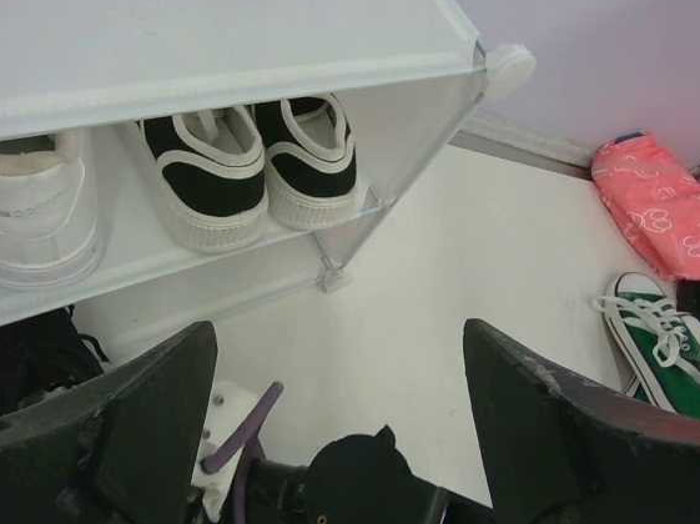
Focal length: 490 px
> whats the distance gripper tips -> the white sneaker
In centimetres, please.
18.9
